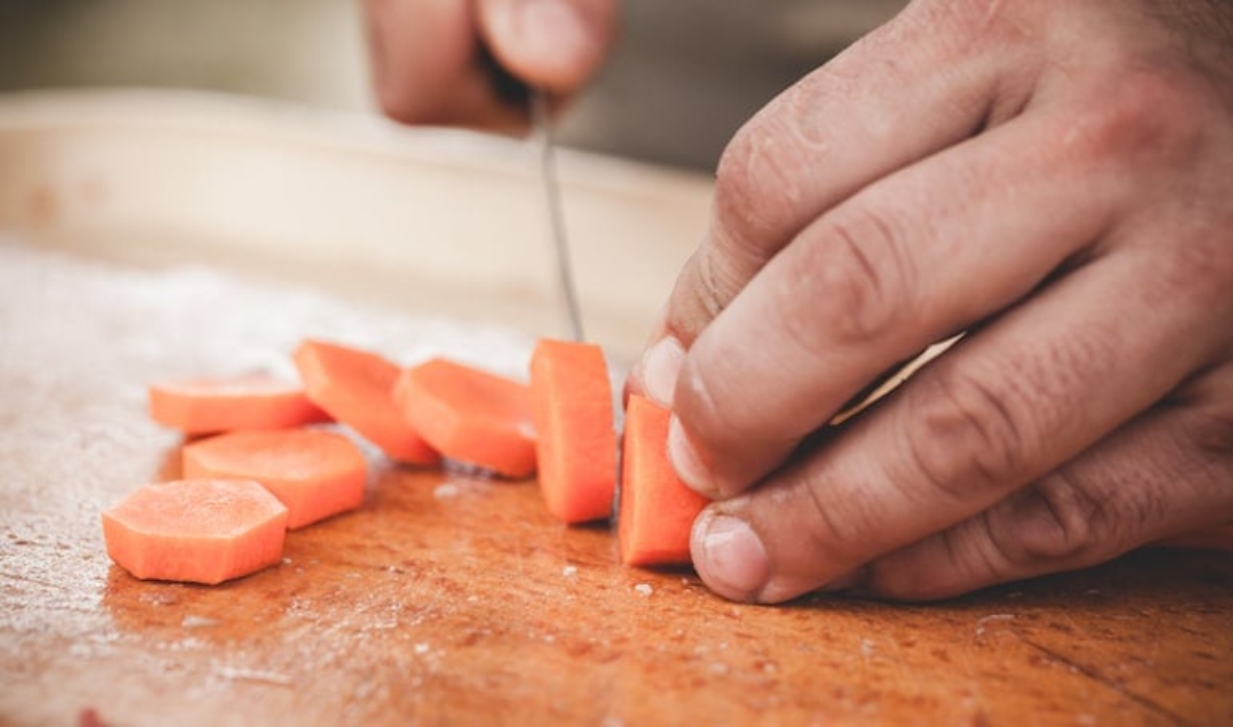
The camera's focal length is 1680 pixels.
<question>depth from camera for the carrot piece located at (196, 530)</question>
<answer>approx. 25.5 cm</answer>
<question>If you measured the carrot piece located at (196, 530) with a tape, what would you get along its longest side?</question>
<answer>approx. 2.8 cm</answer>
